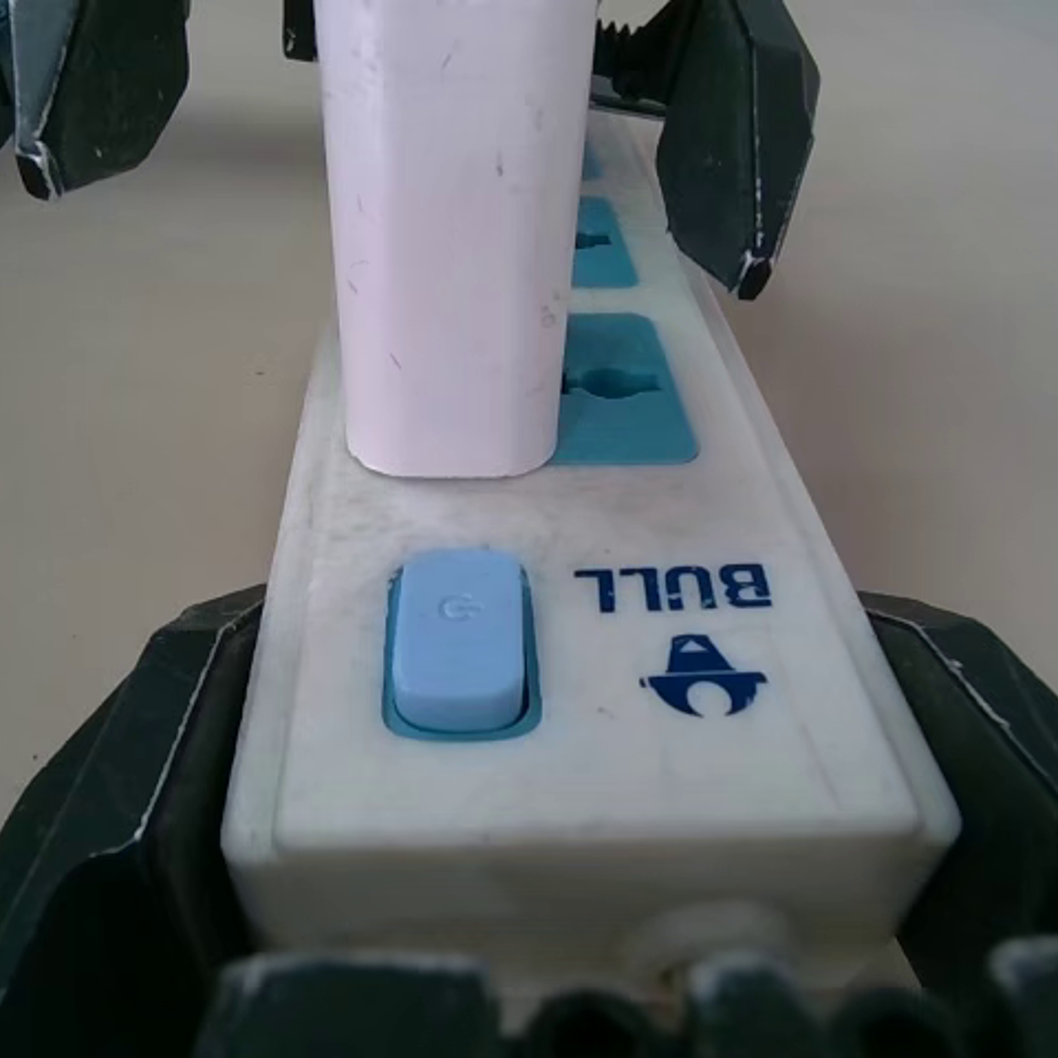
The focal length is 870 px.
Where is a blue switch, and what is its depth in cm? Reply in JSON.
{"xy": [457, 662], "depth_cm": 6.9}
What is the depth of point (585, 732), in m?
0.069
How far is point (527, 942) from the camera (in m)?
0.070
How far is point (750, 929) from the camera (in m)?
0.068
